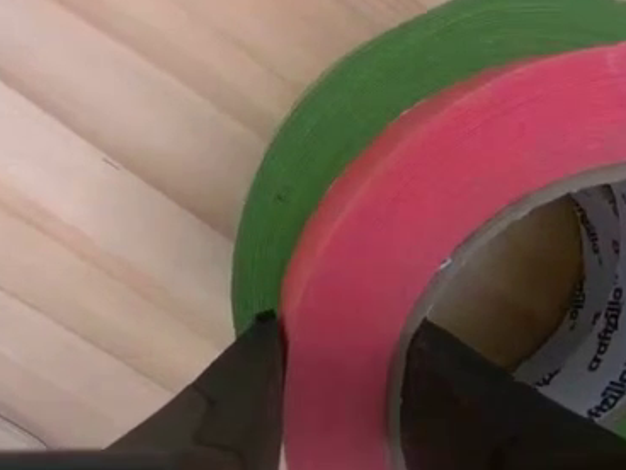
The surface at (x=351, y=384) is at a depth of 3.7 in.
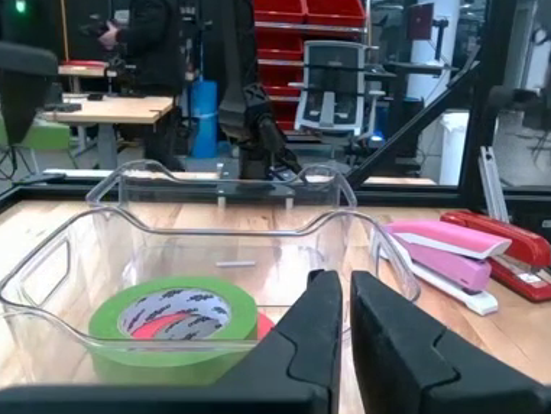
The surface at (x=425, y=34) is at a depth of 142.7 in.
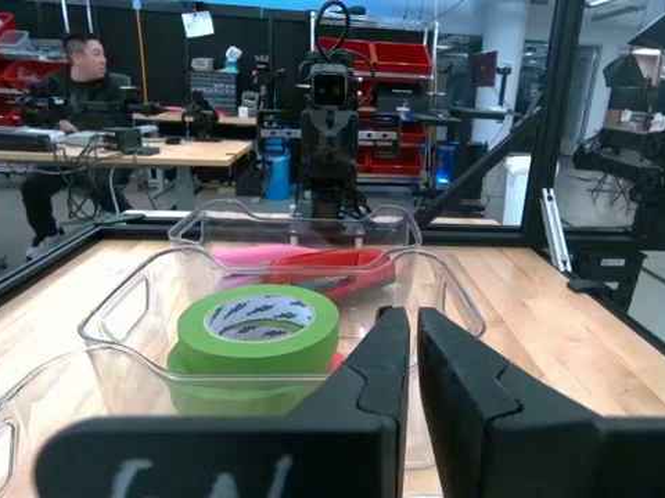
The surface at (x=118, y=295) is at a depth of 13.1 in.
